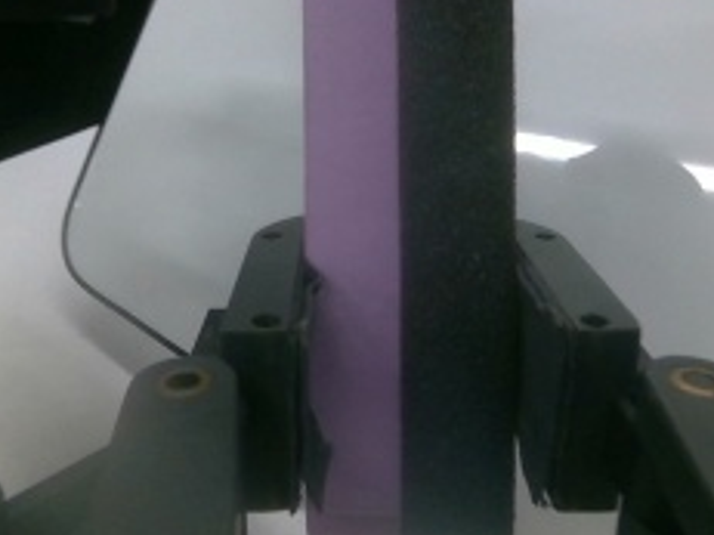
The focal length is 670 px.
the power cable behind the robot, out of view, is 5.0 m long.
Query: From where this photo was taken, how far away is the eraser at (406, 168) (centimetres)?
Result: 7.5 cm.
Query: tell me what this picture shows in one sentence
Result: a dark gripper is holding a purple and black block, which may be an eraser, over a glossy pale panel with rounded corners.
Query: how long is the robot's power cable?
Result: 5.0 m
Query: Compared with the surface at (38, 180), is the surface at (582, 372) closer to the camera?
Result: Yep.
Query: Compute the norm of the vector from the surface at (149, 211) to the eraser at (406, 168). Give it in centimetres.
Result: 21.3 cm.
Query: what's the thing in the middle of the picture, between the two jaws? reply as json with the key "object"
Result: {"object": "purple and black block, possibly a board eraser"}
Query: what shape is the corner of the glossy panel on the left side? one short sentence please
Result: the corner is rounded.
